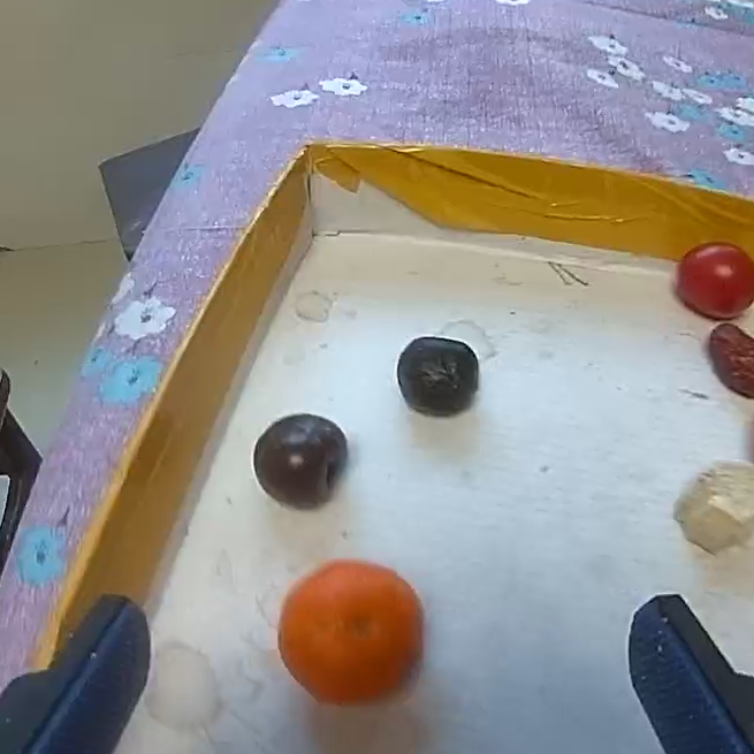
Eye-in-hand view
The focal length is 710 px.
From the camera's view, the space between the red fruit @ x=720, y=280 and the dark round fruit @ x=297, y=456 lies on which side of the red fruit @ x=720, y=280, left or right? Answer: left
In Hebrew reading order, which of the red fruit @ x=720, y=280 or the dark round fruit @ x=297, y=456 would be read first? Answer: the red fruit
